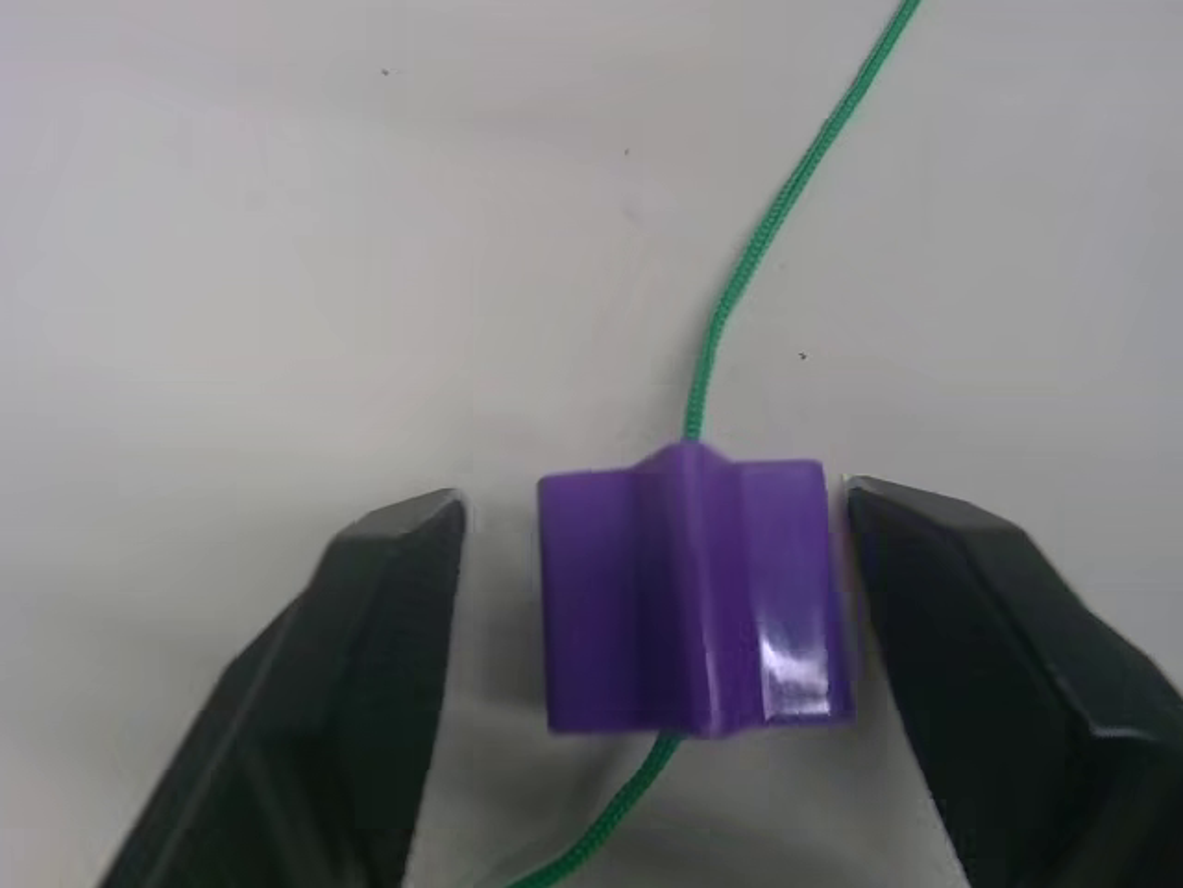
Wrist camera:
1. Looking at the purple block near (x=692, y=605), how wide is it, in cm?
3.1 cm
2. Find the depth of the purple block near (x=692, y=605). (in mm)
69 mm
